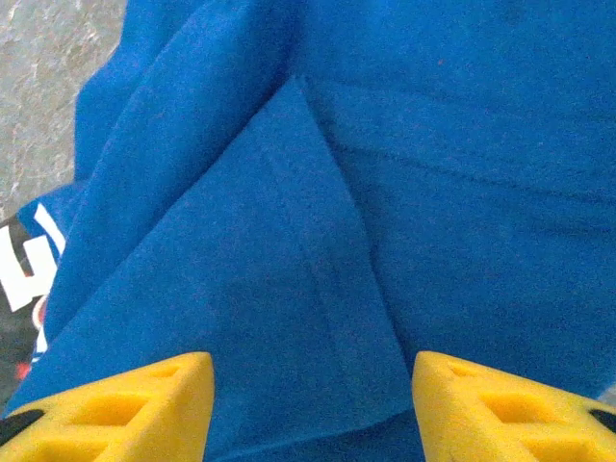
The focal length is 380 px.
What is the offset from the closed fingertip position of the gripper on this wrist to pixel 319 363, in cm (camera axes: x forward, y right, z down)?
(1.4, 0.2, 0.4)

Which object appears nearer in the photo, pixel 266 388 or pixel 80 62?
pixel 266 388

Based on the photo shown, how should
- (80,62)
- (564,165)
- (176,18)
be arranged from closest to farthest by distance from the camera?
(564,165)
(176,18)
(80,62)

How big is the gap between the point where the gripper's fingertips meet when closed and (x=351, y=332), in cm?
1.8

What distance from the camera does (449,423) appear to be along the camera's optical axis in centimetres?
7.1

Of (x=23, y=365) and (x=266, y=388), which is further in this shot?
(x=23, y=365)

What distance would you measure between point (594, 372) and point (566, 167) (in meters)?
0.053

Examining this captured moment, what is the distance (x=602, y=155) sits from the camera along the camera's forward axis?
0.312 ft

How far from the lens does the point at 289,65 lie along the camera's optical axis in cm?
11.9

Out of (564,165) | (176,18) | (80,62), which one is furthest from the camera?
(80,62)

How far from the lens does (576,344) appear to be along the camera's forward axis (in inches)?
3.79

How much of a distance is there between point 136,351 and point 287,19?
0.109 m

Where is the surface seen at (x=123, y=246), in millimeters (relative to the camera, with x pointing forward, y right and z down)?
(116, -58, 6)

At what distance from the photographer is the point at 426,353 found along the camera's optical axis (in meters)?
0.087

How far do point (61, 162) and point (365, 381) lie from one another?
0.141 meters

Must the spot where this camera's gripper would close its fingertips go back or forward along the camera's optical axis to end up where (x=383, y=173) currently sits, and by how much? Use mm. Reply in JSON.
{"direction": "forward", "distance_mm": 18}

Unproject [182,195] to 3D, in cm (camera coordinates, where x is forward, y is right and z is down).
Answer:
(11.4, -3.9, -1.0)

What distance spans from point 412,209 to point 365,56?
1.89 inches

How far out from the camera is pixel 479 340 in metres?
0.103

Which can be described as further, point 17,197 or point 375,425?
point 17,197

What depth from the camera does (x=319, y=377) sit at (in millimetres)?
107

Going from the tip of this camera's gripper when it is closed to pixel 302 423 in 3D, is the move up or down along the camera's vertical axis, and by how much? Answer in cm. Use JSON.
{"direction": "down", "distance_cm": 2.1}

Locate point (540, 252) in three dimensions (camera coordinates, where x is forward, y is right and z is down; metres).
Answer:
(0.099, 0.061, 0.007)

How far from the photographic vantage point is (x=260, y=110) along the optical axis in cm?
11.8

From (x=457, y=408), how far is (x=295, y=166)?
0.075m

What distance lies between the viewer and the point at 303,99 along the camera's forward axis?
0.116m

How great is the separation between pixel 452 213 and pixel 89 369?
117 millimetres
